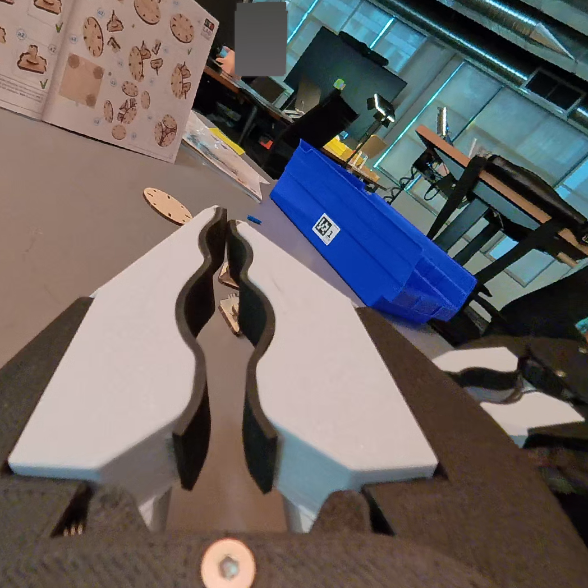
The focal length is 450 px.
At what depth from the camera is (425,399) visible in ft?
0.262

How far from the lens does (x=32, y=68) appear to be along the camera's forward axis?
333 mm

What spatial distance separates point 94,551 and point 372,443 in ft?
0.133

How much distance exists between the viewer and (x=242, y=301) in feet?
0.362

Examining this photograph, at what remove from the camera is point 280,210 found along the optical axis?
0.716 metres

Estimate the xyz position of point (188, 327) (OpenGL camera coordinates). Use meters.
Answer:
(-0.022, -0.007, -0.091)

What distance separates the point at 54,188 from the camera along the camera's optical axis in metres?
0.290

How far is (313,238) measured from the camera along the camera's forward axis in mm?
673

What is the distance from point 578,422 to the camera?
0.975 ft

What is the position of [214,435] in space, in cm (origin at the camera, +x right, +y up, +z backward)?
(-4.1, -6.8, -22.5)

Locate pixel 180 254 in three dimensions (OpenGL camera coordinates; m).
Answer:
(-0.028, 0.010, -0.107)

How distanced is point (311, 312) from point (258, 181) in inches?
27.68

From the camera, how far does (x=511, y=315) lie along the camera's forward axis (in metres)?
2.115

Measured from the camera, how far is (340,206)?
0.645 meters
